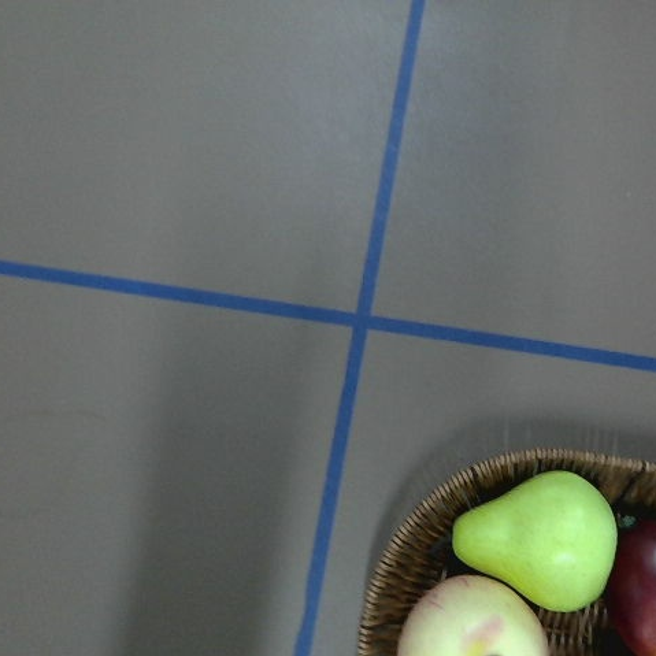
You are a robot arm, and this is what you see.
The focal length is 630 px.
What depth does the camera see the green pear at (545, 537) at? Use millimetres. 306 millimetres
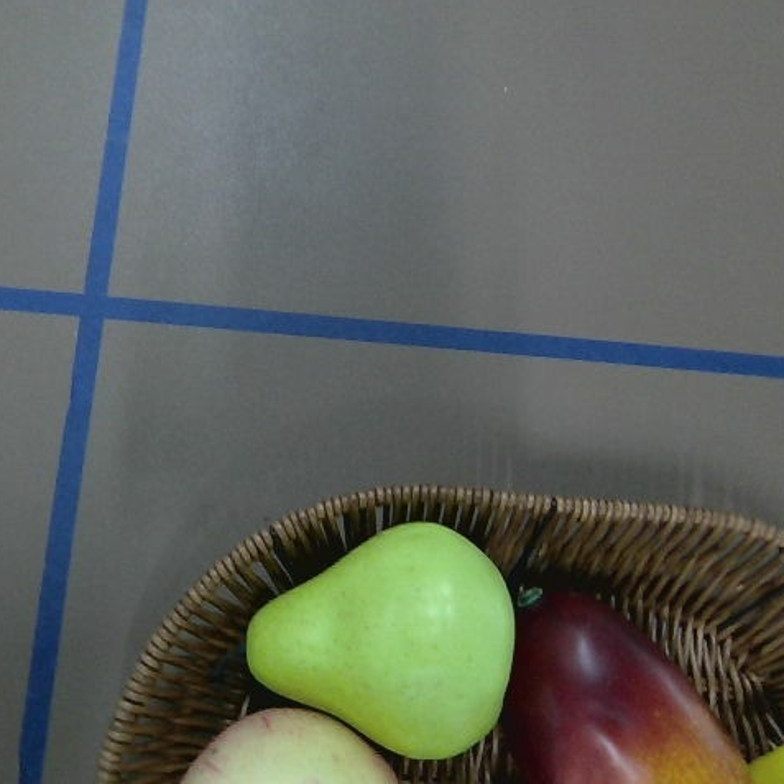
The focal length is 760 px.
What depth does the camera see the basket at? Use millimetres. 272 millimetres
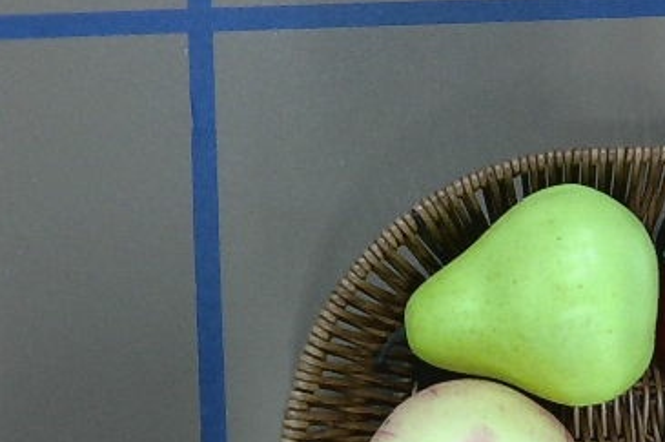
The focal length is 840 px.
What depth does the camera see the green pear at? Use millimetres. 269 millimetres
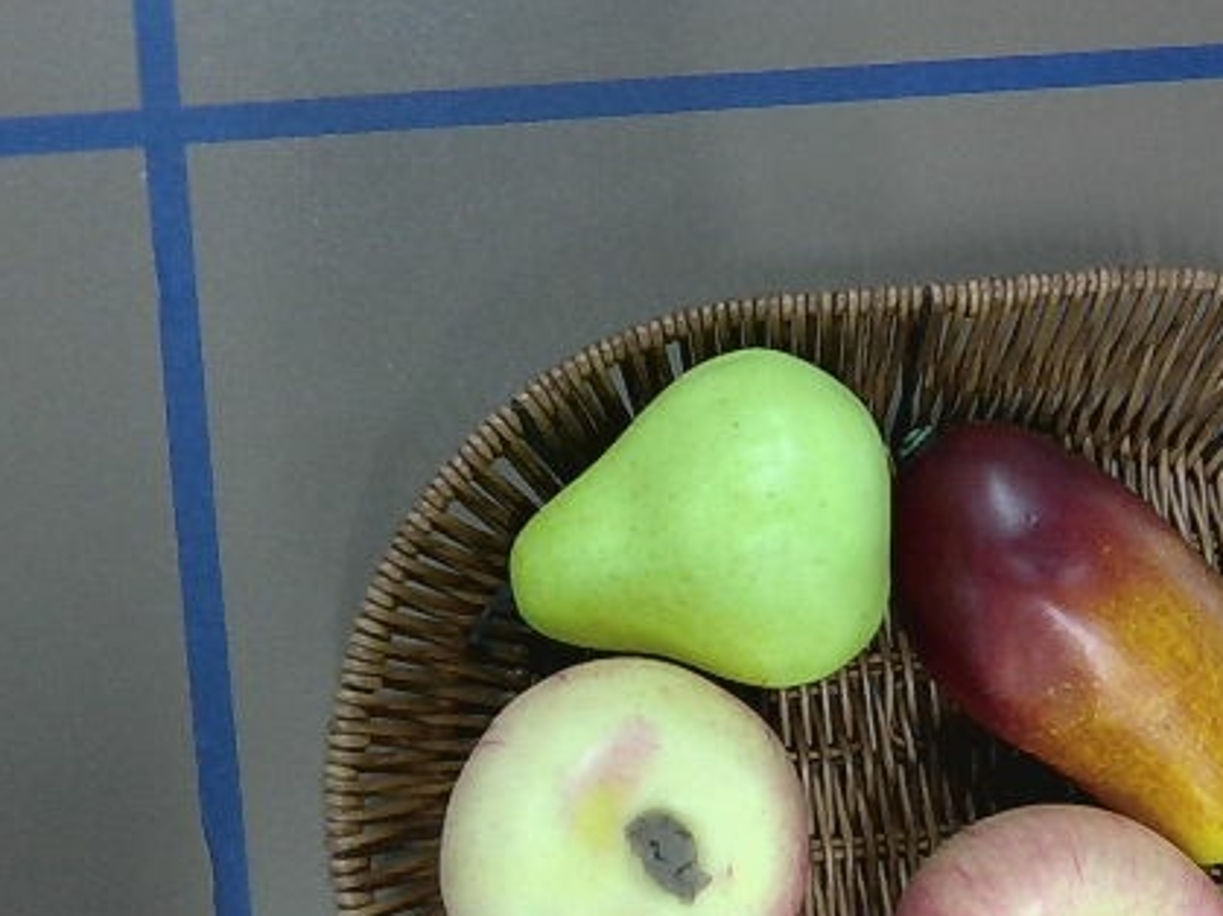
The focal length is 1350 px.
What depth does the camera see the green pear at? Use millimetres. 283 millimetres
